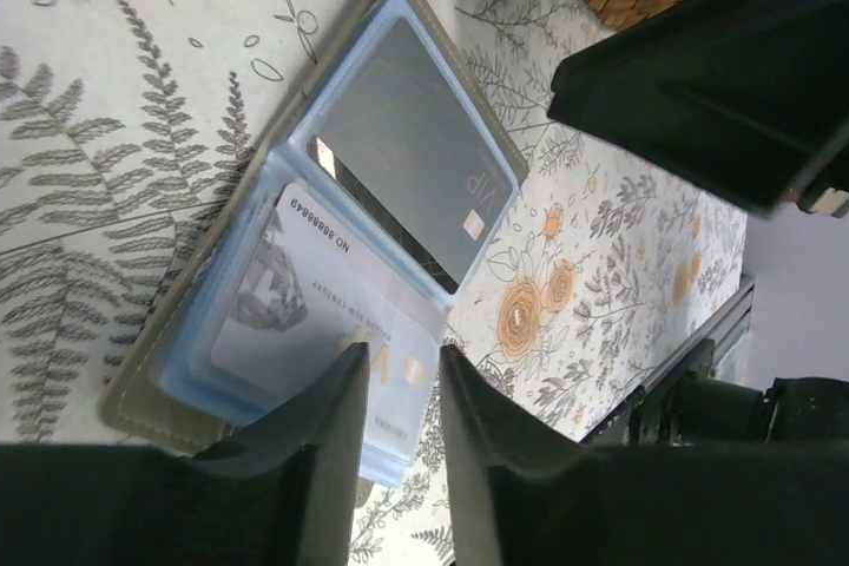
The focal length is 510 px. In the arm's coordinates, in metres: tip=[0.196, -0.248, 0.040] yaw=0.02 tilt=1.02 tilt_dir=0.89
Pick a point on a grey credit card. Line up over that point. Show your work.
Grey credit card: at (400, 147)
Spot straight below the gripper: (333, 332)
Gap right in the picture ≈ 0.018 m
Gap up in the picture ≈ 0.062 m
Picture right, in the arm's axes = (cos(yaw), sin(yaw)) = (cos(0.02), sin(0.02)) = (1.000, 0.020)
Picture up, in the arm's axes = (-sin(yaw), cos(yaw)) = (-0.020, 1.000)
Move = gap right * picture right + gap up * picture up = 0.018 * (1.000, 0.020) + 0.062 * (-0.020, 1.000) = (0.017, 0.062) m
Target = tip + move = (0.196, -0.248) + (0.017, 0.062) = (0.213, -0.186) m
Length of the move = sqrt(0.017^2 + 0.062^2) = 0.064 m
Lined up before moving (within 0.02 m)? 0.064 >= 0.02, so no
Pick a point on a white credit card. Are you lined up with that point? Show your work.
White credit card: at (323, 300)
Spot straight below the gripper: (333, 332)
Gap right in the picture ≈ -0.016 m
Gap up in the picture ≈ 0.015 m
Picture right, in the arm's axes = (cos(yaw), sin(yaw)) = (cos(0.02), sin(0.02)) = (1.000, 0.020)
Picture up, in the arm's axes = (-sin(yaw), cos(yaw)) = (-0.020, 1.000)
Move = gap right * picture right + gap up * picture up = -0.016 * (1.000, 0.020) + 0.015 * (-0.020, 1.000) = (-0.016, 0.015) m
Target = tip + move = (0.196, -0.248) + (-0.016, 0.015) = (0.180, -0.233) m
Length of the move = sqrt((-0.016)^2 + 0.015^2) = 0.022 m
Lined up (within 0.02 m)? 0.022 >= 0.02, so no
